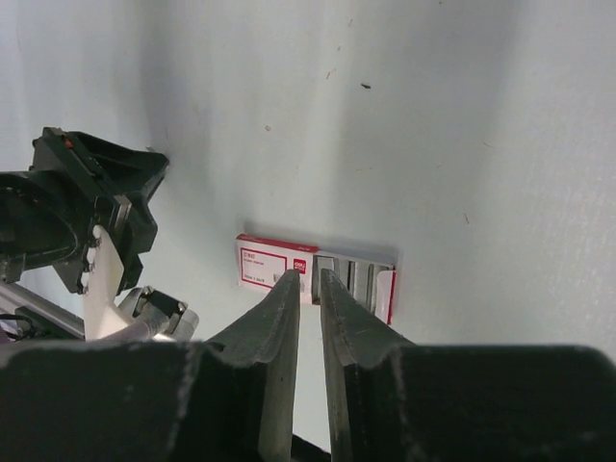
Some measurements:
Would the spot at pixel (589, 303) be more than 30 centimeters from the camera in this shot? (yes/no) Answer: no
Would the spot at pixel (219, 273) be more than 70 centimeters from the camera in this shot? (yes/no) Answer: no
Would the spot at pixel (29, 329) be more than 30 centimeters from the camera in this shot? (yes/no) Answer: yes
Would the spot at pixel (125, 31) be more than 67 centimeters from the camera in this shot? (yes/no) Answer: no
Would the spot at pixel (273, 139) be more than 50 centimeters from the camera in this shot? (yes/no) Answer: no
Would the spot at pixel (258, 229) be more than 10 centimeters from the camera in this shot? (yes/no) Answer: yes
